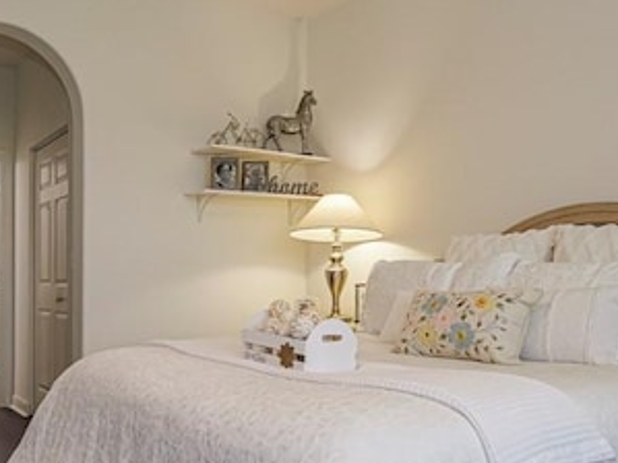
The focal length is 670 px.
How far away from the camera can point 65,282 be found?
4.26 m

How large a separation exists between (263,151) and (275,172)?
0.40m

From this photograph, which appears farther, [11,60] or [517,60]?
[11,60]

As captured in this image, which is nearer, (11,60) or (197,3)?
(197,3)

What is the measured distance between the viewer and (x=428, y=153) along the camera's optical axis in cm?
382

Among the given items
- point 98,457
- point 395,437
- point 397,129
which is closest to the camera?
point 395,437

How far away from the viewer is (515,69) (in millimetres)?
3433

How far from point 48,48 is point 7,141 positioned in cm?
201

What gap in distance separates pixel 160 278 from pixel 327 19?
6.55 feet

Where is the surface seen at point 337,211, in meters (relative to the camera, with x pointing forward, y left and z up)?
(3.83, -0.14, 0.10)

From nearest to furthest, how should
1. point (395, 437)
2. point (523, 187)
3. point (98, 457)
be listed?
1. point (395, 437)
2. point (98, 457)
3. point (523, 187)

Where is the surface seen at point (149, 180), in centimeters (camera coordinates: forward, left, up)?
(387, 94, 29)

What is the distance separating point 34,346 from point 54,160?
4.54 ft

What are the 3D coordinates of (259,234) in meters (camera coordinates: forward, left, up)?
(4.35, 0.33, -0.03)

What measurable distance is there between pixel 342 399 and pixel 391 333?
1385mm

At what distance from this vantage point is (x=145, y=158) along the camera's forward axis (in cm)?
386

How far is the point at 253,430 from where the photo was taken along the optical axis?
140cm

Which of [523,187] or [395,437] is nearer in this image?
[395,437]

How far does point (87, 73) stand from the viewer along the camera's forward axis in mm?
3683

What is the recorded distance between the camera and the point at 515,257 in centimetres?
279

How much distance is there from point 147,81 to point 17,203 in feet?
6.47

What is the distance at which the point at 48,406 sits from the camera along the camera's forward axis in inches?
86.2

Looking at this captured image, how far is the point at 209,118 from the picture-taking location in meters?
4.16
